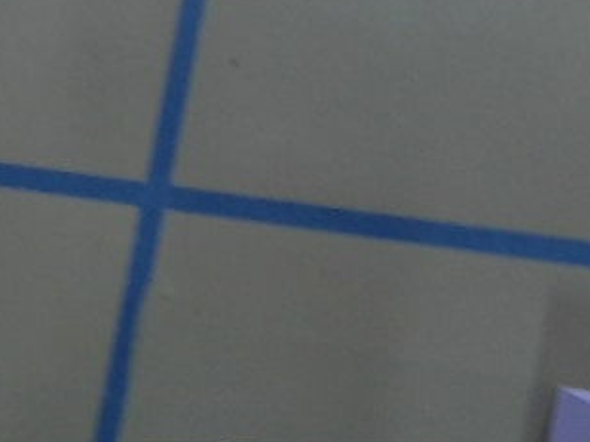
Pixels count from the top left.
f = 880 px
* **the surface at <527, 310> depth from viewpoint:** 13.1 inches
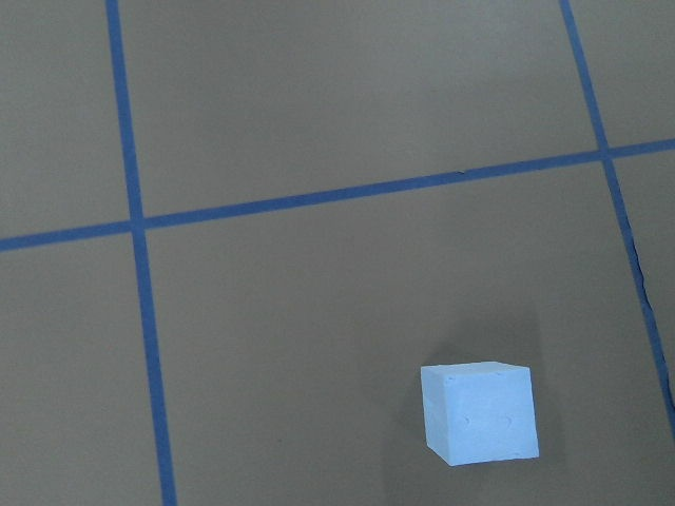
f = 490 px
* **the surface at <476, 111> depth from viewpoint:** 17.1 inches
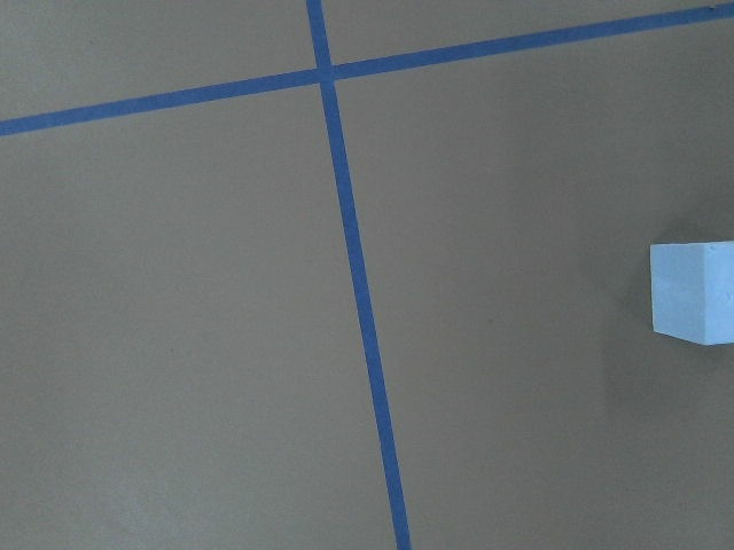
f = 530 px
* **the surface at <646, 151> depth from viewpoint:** 14.2 inches
